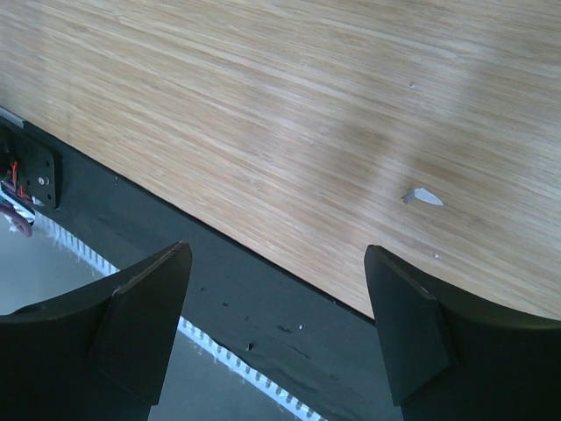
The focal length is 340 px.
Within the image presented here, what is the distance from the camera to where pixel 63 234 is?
40.1 centimetres

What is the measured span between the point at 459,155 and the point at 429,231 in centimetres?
4.6

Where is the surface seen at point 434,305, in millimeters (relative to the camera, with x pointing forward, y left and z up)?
(83, -37, -23)

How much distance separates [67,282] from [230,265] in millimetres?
277

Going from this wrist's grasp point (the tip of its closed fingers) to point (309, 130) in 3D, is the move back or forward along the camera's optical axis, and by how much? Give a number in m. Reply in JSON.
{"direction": "forward", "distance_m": 0.066}

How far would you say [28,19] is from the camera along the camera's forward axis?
1.059ft

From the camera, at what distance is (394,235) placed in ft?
0.68

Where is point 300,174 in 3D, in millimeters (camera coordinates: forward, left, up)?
(228, -12, 23)

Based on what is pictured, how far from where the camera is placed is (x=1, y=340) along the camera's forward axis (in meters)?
0.05

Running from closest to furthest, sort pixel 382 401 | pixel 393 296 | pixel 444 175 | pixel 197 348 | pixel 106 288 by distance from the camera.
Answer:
1. pixel 106 288
2. pixel 393 296
3. pixel 444 175
4. pixel 382 401
5. pixel 197 348

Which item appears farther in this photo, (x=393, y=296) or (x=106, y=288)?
(x=393, y=296)

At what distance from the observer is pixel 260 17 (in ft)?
0.69

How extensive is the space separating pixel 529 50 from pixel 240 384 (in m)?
0.33

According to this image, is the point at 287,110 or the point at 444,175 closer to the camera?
the point at 444,175

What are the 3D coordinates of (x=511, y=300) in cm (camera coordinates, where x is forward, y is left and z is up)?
(18.6, -12.6, -4.9)

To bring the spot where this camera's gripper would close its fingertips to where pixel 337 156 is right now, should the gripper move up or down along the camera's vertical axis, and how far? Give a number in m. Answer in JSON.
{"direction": "up", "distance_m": 0.051}

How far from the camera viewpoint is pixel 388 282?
118mm

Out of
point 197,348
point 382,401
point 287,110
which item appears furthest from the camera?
point 197,348

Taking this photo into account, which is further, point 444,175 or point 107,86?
point 107,86

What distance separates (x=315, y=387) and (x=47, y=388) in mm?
247

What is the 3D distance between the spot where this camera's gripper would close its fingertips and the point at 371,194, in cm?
8.6

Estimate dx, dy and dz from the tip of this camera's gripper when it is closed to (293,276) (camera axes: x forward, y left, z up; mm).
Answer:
(108, -11, -32)

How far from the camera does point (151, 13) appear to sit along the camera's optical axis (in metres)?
0.25

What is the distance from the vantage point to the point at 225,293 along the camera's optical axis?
0.29 meters

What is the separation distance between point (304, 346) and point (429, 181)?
0.16m

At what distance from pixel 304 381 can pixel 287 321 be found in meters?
0.06

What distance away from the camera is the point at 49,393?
0.07 meters
